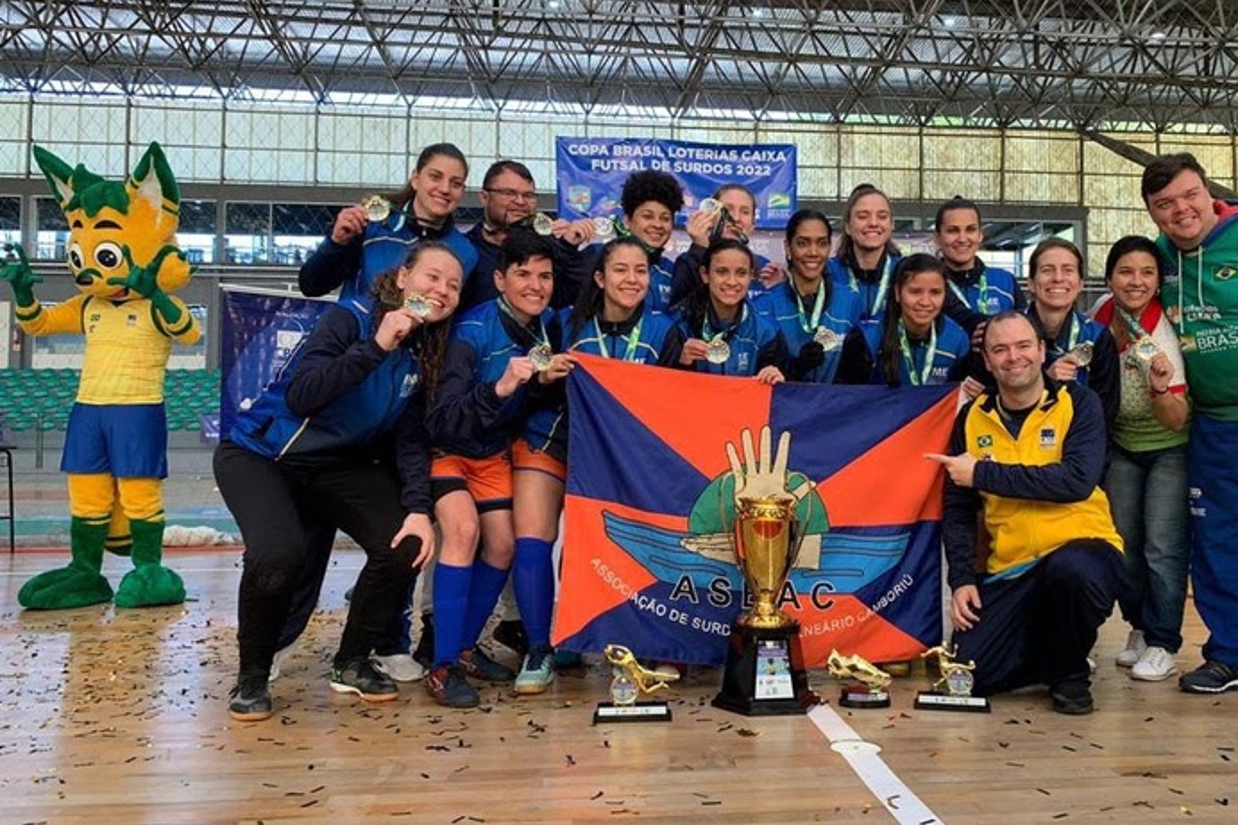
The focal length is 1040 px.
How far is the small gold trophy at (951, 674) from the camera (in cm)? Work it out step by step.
Edges: (913, 702), (989, 702)
True size ≈ 23.4 cm
Size in the image = 989 − 913 = 76 px
Distance = focal length × true size ÷ size in the image = 1040 × 23.4 ÷ 76 = 320.2 cm
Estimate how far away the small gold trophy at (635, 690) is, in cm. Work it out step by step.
Edges: (593, 711), (672, 711)
True size ≈ 23.5 cm
Size in the image = 672 − 593 = 79 px
Distance = focal length × true size ÷ size in the image = 1040 × 23.5 ÷ 79 = 309.4 cm
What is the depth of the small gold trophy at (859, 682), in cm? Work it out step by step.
Edges: (829, 674), (889, 674)
True size ≈ 18.4 cm
Size in the image = 889 − 829 = 60 px
Distance = focal length × true size ÷ size in the image = 1040 × 18.4 ÷ 60 = 318.9 cm
